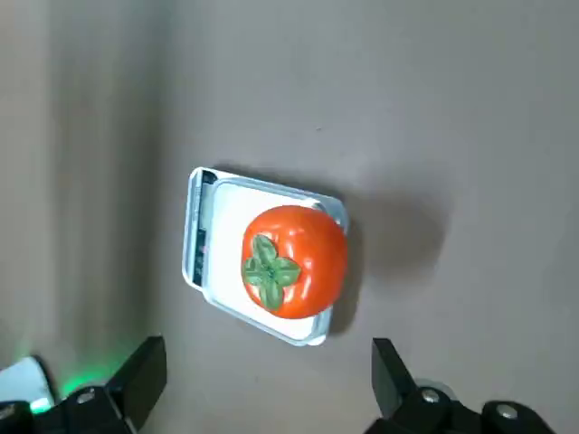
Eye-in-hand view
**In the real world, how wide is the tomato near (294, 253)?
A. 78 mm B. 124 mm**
A.

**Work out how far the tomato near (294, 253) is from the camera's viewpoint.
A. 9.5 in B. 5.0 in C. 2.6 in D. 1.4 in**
A.

